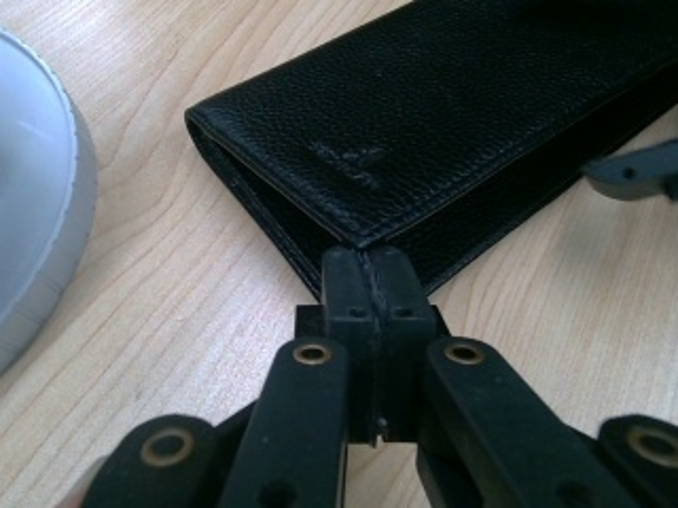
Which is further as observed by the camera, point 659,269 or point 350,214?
point 659,269

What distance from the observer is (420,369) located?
0.08 m

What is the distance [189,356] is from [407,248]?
0.234 ft

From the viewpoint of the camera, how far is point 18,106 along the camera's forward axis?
147 millimetres

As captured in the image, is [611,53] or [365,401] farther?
[611,53]

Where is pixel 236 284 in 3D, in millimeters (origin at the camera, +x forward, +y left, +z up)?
(142, 32, -10)

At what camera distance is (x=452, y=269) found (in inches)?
5.54

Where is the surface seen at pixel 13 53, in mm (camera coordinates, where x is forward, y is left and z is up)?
(156, 116, 71)

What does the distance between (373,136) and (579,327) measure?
3.47 inches

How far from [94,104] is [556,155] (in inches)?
6.72

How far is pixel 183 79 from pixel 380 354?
146 mm

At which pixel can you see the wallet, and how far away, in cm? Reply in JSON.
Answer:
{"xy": [458, 117], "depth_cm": 13.3}

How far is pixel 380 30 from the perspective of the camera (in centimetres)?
17.0

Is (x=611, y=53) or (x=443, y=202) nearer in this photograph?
(x=443, y=202)

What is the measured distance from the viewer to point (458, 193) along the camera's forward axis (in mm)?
110

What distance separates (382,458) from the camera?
0.397ft

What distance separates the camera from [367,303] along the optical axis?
8.2 cm

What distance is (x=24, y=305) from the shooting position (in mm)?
122
